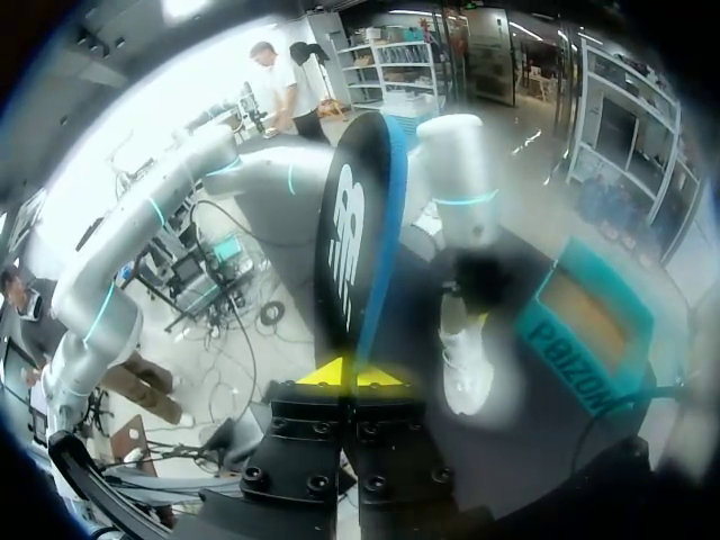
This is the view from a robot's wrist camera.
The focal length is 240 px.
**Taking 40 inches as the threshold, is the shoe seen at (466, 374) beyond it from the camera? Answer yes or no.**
no

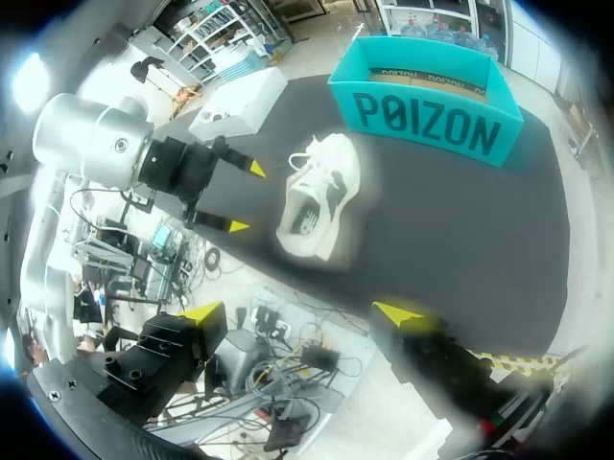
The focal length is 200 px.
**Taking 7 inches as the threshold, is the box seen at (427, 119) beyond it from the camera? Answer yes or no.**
yes

